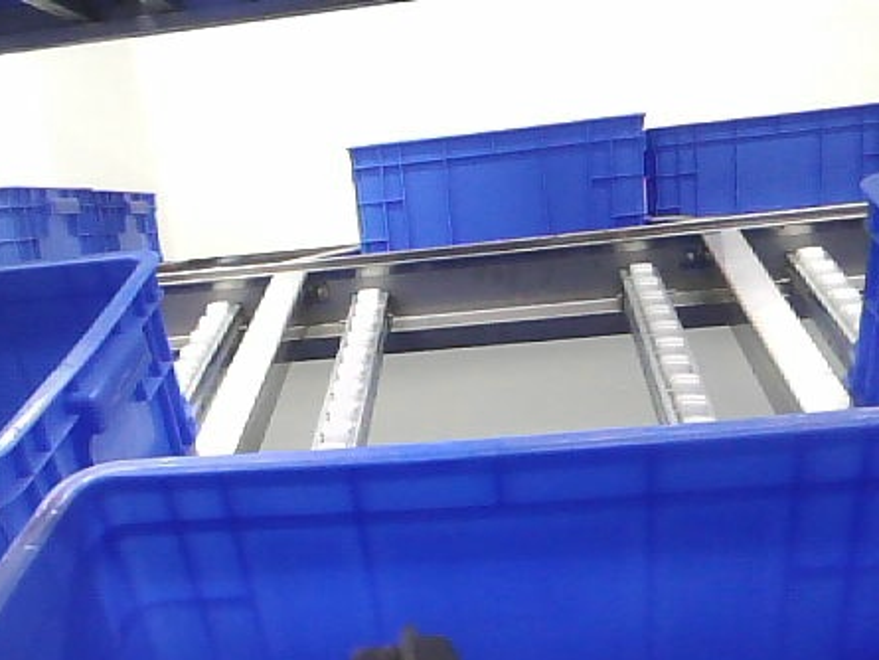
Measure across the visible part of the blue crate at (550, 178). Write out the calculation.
Physical size ≈ 43.1 cm
Edge pixels: (358, 202), (642, 169)
Size in the image = √((642 - 358)² + (202 - 169)²) = 286 px
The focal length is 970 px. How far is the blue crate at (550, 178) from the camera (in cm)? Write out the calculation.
Depth = focal length × physical size / size in the image = 970 × 43.1 / 286 = 146.2 cm
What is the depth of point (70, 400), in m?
0.596
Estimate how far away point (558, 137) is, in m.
1.459
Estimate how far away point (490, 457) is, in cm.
45.3
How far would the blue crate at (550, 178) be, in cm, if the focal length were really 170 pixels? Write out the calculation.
Depth = focal length × physical size / size in the image = 170 × 43.1 / 286 = 25.6 cm
